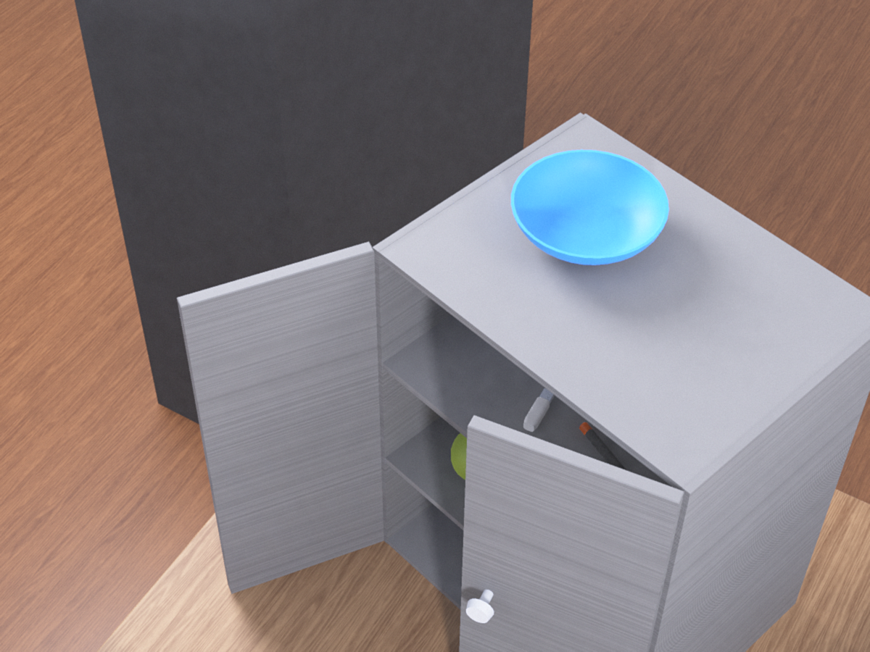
Input: Verify: the spot at pixel (138, 132) has smaller depth from the camera than the plug seen at (538, 411).
[A] No [B] Yes
Output: [A] No
Input: Report the depth value at the bowl seen at (589, 206).
[A] 0.46 m [B] 2.67 m [C] 1.48 m [D] 0.82 m
Output: [C] 1.48 m
Input: How far into the scene is the spot at pixel (707, 639), counting from the camera?
[A] 1.57 m [B] 2.59 m [C] 0.94 m
Output: [A] 1.57 m
Input: Tell me how far into the scene the spot at pixel (46, 115) sits, measured from the camera.
[A] 5.61 m [B] 3.67 m [C] 8.58 m [D] 13.13 m
Output: [B] 3.67 m
Input: How far does the spot at pixel (457, 454) lie from the point of view of this shot?
[A] 2.89 m [B] 0.92 m [C] 1.63 m [D] 0.52 m
Output: [C] 1.63 m
